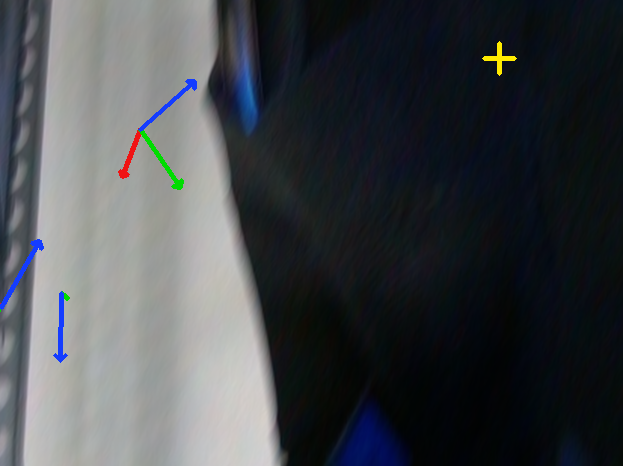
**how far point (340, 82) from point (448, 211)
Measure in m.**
0.019 m

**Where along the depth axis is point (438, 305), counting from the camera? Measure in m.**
0.066 m

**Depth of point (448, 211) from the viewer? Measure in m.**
0.063 m

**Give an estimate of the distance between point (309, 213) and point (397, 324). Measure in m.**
0.016 m

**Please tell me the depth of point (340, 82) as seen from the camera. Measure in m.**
0.068 m

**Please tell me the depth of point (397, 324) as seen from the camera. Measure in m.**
0.069 m

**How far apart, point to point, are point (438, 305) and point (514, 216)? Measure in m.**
0.013 m

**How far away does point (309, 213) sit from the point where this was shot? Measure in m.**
0.072 m

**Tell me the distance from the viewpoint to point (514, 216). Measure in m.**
0.064 m

